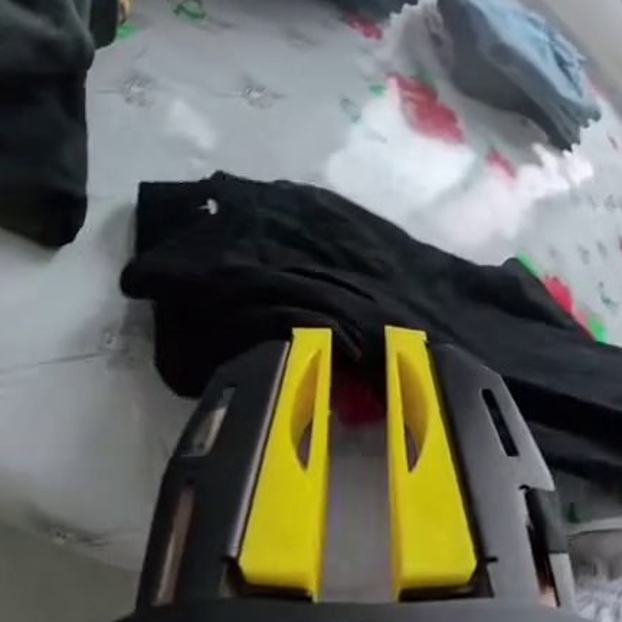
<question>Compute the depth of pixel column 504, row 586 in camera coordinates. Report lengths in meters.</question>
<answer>0.052 meters</answer>
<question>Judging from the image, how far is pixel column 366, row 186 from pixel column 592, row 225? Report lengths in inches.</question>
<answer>23.7 inches</answer>
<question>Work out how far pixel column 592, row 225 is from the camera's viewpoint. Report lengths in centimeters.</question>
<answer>70.6 centimeters</answer>
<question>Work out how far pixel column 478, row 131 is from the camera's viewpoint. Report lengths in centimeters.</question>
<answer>58.7 centimeters</answer>
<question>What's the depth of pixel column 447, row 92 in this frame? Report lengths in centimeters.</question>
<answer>58.5 centimeters</answer>
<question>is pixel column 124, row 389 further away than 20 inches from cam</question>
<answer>no</answer>
